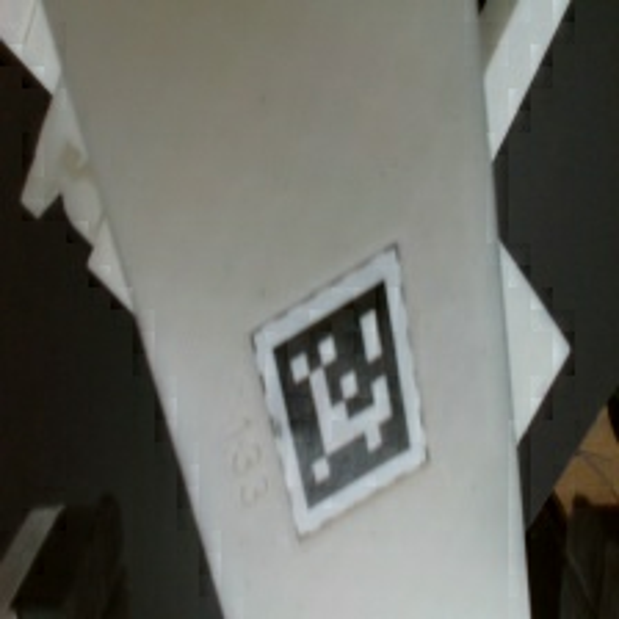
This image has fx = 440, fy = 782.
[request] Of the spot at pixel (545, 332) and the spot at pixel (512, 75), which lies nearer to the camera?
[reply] Comparing how far the spot at pixel (545, 332) and the spot at pixel (512, 75) are from the camera, the nearer is the spot at pixel (545, 332).
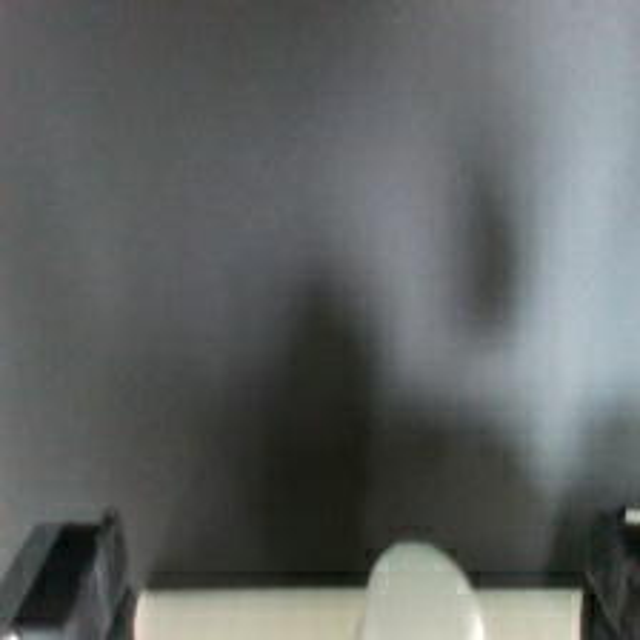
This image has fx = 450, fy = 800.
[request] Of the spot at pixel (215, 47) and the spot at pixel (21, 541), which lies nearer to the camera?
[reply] Comparing how far the spot at pixel (215, 47) and the spot at pixel (21, 541) are from the camera, the nearer is the spot at pixel (215, 47).
